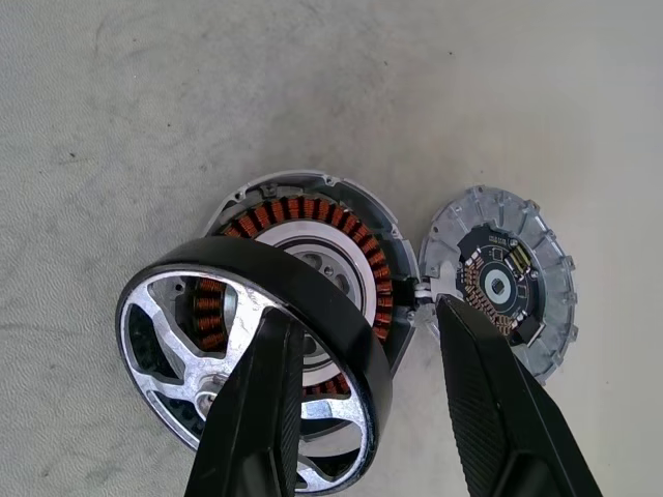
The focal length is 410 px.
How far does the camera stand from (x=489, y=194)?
18.3 cm

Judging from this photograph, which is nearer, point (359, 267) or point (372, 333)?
point (372, 333)

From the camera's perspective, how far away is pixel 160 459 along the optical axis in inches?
5.34

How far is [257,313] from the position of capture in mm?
91

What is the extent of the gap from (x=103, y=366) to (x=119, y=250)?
0.037 metres

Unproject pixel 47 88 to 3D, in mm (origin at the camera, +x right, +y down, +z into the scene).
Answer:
(-87, -49, 128)

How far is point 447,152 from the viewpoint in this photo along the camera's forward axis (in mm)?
209

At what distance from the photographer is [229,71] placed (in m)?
0.156

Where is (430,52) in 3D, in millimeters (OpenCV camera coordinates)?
(54, -99, 210)

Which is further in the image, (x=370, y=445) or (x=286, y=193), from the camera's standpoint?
(x=286, y=193)

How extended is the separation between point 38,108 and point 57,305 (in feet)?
0.202

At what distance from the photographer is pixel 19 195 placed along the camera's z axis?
123 millimetres

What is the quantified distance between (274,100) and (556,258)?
0.486ft

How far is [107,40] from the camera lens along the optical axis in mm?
136

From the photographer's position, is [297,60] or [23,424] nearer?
[23,424]

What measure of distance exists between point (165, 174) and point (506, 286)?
0.484 ft

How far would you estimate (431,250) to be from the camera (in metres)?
0.162

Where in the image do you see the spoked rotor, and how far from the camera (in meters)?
(209,375), 0.109 meters

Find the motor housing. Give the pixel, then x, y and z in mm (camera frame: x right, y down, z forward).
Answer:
[311,224], at (-5, -7, 141)
